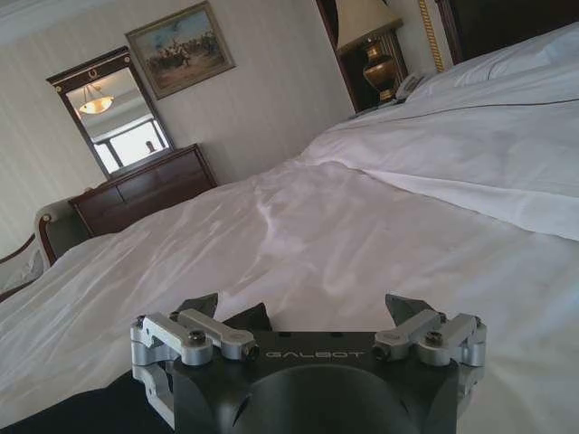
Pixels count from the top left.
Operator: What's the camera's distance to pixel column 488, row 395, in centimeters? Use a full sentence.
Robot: The z-distance from the camera to pixel column 488, row 395 is 20 centimeters.
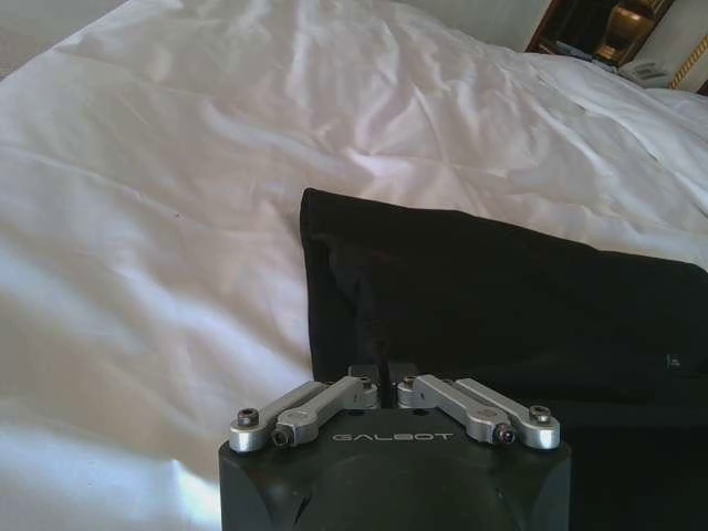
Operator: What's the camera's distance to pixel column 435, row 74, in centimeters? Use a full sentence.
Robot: The z-distance from the camera to pixel column 435, row 74 is 90 centimeters.
